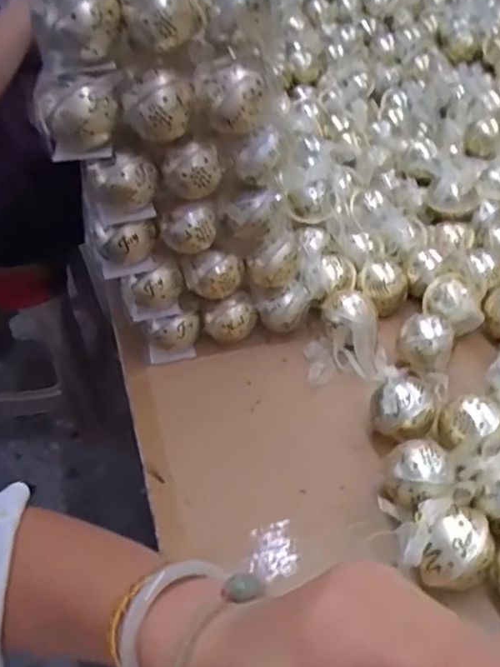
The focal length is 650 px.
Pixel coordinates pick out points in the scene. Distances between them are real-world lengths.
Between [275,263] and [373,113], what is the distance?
16.98 inches

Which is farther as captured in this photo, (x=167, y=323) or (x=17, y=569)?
(x=167, y=323)

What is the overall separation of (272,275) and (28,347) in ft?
4.400

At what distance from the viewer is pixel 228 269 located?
23.17 inches

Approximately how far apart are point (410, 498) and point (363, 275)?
10.16 inches

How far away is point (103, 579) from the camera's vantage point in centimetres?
31.5

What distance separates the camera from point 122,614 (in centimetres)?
26.8

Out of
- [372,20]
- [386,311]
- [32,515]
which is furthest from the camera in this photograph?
[372,20]

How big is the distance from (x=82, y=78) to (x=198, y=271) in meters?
0.196

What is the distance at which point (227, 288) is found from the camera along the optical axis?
23.85 inches

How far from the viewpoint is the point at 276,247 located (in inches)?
23.47

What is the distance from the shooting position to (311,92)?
38.75 inches

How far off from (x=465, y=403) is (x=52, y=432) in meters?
1.287

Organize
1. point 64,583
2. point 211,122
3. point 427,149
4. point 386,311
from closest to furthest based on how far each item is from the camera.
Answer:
point 64,583
point 211,122
point 386,311
point 427,149

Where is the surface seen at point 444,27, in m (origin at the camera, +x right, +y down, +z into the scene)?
(0.326, -0.511, 1.059)

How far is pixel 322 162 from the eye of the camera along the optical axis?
0.819 meters

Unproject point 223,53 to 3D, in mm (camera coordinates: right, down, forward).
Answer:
(-20, -208, 477)

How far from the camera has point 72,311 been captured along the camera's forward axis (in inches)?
54.90

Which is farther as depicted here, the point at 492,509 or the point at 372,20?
the point at 372,20

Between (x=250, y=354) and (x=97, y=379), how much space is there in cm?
95.0

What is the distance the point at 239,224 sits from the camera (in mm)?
566

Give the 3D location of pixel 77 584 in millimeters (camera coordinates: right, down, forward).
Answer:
(-82, 120, 316)

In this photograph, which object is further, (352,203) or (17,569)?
(352,203)
